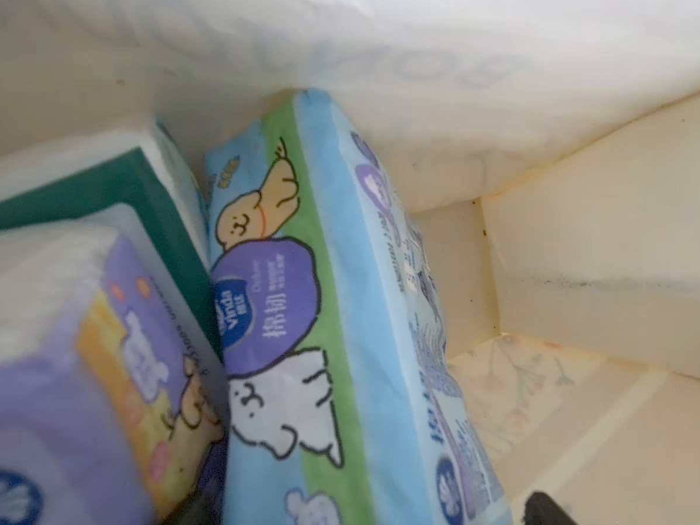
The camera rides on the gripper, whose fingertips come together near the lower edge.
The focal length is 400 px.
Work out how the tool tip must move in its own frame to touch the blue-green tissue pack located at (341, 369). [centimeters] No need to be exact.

1cm to the left, 3cm up and 2cm forward

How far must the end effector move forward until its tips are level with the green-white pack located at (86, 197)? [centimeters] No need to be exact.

3cm

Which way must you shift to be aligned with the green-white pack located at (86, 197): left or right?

Left

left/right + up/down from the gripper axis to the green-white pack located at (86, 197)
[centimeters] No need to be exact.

7cm to the left and 6cm up

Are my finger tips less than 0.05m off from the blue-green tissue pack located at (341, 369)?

Yes

